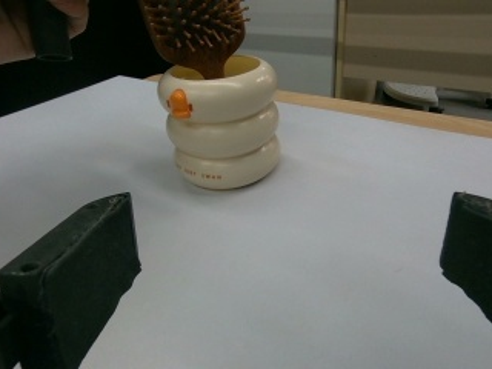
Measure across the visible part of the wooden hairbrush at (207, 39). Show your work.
Physical size ≈ 7.2 cm
Edges: (152, 39), (242, 39)
Size in the image = 242 − 152 = 90 px
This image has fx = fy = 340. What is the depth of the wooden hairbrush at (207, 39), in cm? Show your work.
Distance from the camera = focal length × physical size ÷ size in the image = 340 × 7.2 ÷ 90 = 27.2 cm
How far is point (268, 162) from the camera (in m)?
0.303
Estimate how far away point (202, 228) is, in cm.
26.3
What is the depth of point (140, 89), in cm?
57.2
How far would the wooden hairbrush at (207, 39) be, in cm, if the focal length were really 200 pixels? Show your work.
Distance from the camera = focal length × physical size ÷ size in the image = 200 × 7.2 ÷ 90 = 16.0 cm
